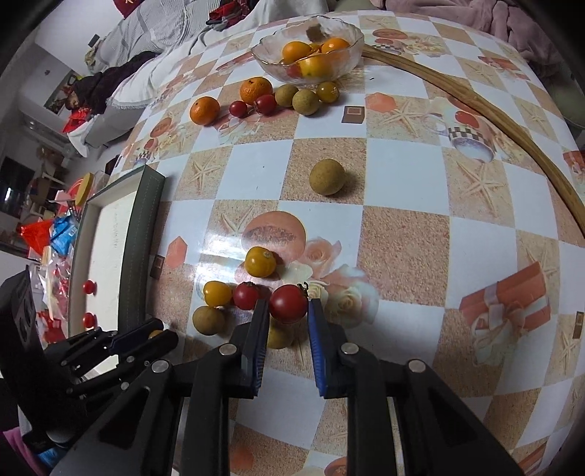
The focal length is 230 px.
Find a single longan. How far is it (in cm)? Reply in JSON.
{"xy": [327, 177], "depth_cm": 14.6}
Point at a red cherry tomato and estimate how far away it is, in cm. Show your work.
Location: (288, 302)
Edges: (269, 302), (308, 302)
Size in pixels = 308 - 269 = 39 px
True size ≈ 2.1 cm
Distance from the camera = focal length · true size / size in pixels = 230 · 2.1 / 39 = 12.4 cm
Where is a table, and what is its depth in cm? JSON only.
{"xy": [402, 234], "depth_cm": 14.0}
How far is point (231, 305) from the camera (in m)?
0.171
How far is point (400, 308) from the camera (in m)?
0.130
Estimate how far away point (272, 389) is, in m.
0.144
